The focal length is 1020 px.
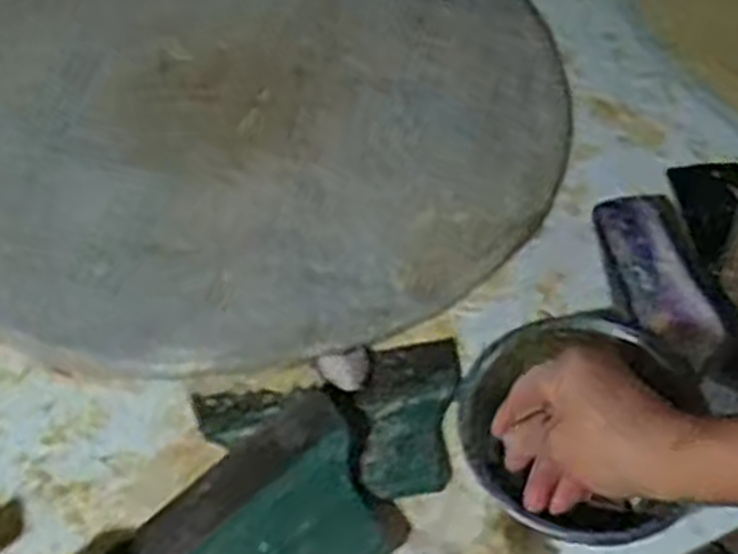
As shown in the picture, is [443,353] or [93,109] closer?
[443,353]

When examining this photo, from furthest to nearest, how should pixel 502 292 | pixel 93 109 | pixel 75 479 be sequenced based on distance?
1. pixel 93 109
2. pixel 502 292
3. pixel 75 479

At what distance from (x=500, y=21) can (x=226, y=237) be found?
36.5 cm

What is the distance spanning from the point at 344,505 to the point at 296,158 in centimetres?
32.6

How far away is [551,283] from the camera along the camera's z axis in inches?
31.77

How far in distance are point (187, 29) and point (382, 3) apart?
0.195 m

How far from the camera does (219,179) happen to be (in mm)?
866

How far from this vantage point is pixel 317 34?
100.5 cm

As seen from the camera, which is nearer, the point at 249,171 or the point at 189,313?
the point at 189,313

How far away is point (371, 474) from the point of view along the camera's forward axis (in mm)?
708

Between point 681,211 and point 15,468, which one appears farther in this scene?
point 681,211

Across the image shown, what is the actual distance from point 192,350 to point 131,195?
162mm

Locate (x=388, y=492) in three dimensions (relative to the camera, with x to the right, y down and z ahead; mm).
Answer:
(14, 148, 704)

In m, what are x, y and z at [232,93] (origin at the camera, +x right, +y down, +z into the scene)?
(-0.125, -0.169, 0.933)

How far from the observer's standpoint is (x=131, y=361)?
0.757 meters

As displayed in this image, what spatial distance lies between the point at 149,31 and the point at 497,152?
37.2 centimetres

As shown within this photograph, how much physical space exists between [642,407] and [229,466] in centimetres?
31.8

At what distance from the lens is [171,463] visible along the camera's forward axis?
727 millimetres

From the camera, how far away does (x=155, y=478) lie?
71.9 cm

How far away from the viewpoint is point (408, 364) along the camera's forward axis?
30.52 inches

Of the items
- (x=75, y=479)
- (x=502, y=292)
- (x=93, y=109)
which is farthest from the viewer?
(x=93, y=109)

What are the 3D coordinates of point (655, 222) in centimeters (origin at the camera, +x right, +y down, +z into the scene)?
(23.1, -4.4, 80.7)

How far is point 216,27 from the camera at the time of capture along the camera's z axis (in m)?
1.009
